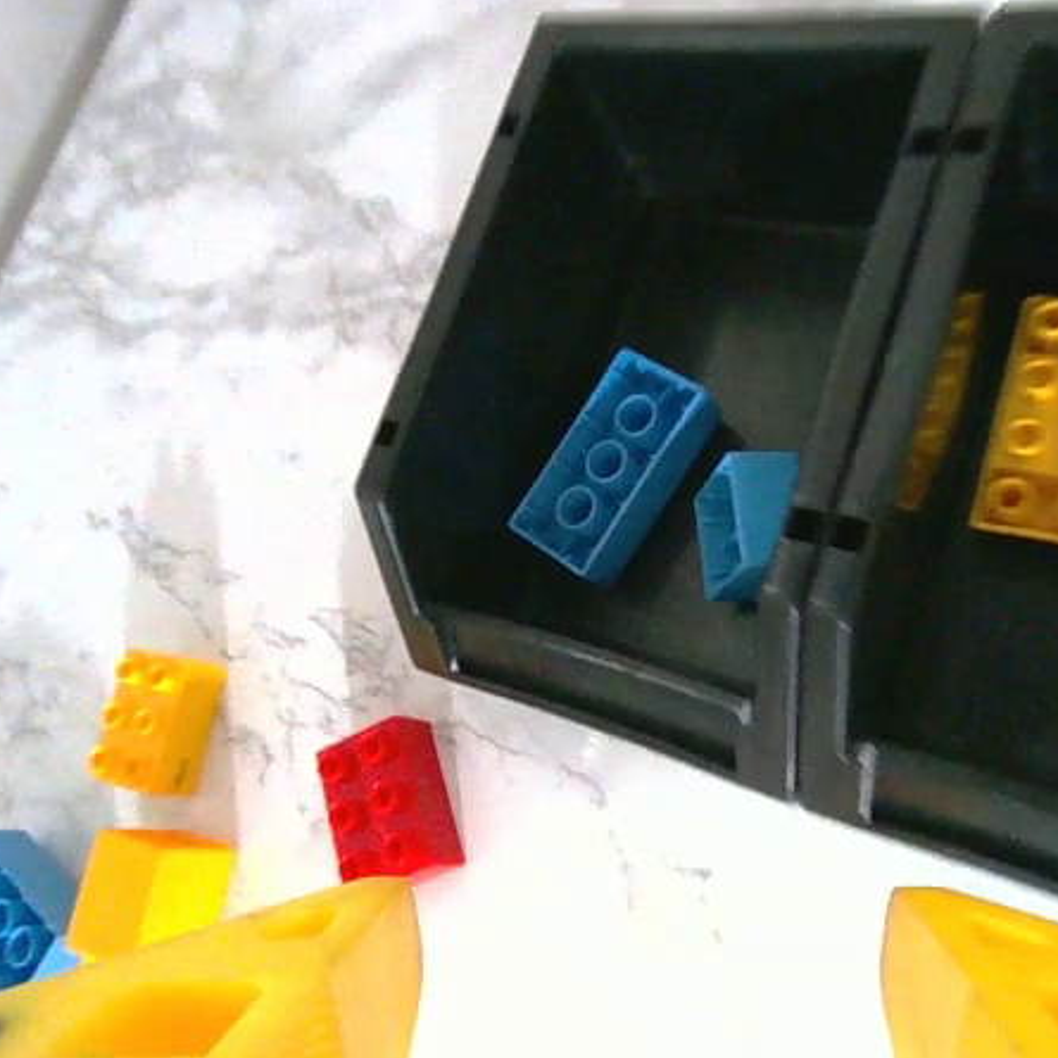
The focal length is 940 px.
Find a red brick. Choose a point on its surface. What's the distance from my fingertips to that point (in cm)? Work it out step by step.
Where the fingertips would meet: at (652, 932), depth: about 9.3 cm
Red brick: at (391, 795), depth: about 28.1 cm
Ahead = object depth - fingertip depth = 28.1 - 9.3 = 18.8 cm
Right of the fingertips: about -7.7 cm
Down from the fingertips: about 3.1 cm
Straight-line distance = sqrt(ahead^2 + right^2 + down^2) = sqrt(18.8^2 + (-7.7)^2 + 3.1^2) = 20.6 cm
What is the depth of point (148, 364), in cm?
40.8
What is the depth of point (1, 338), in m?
0.458
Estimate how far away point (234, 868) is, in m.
0.321
